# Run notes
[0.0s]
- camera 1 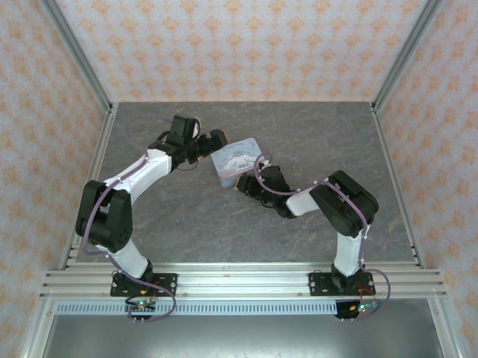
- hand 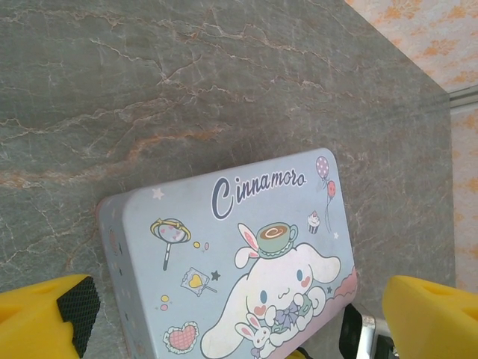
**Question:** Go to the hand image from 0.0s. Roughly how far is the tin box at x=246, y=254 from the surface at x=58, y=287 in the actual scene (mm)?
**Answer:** 113

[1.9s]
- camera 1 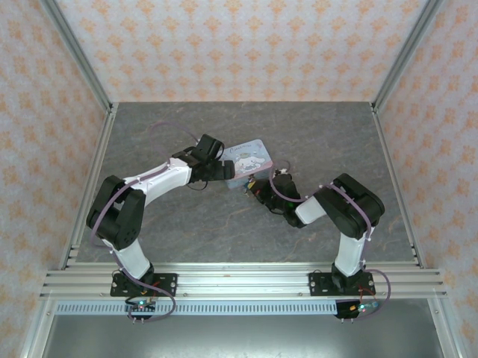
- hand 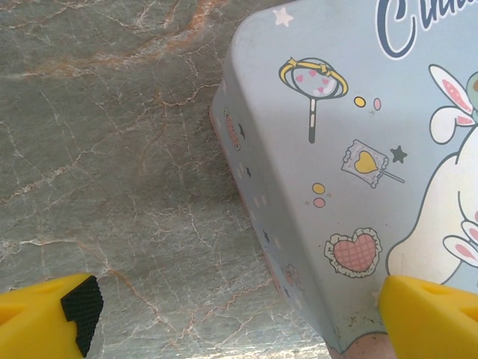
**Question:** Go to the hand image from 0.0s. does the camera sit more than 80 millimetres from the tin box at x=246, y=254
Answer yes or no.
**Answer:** Yes.

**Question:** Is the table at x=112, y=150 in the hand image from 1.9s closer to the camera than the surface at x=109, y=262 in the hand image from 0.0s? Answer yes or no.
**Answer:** Yes.

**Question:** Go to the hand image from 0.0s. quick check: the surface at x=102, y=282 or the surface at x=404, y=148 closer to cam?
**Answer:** surface at x=102, y=282

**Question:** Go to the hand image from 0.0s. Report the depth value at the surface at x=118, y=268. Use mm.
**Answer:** 168

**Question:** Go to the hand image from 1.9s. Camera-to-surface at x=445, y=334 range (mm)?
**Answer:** 66

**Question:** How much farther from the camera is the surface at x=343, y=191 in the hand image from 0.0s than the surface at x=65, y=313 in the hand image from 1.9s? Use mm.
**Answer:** 295

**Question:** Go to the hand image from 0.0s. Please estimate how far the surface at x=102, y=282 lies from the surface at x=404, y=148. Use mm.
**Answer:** 488

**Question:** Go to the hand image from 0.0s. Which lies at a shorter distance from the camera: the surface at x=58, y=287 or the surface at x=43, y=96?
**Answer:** surface at x=58, y=287

